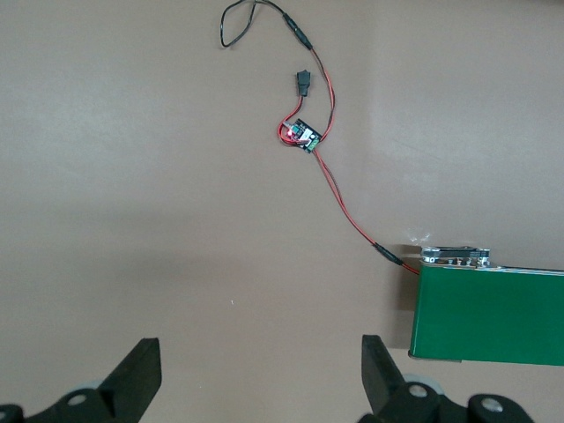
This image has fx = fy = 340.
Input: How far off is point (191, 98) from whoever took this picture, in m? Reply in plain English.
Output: From the lens, point (191, 98) is about 0.550m away.
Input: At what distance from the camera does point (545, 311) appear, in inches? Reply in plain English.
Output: The camera is separated from point (545, 311) by 20.8in.
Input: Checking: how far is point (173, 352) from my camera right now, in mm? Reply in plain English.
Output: The estimated depth of point (173, 352) from the camera is 605mm.
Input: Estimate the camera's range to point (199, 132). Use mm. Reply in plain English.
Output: The camera is separated from point (199, 132) by 557mm.
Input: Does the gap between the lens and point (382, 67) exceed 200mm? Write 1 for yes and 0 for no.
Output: 1
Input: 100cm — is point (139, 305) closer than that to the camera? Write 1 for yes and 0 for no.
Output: 1
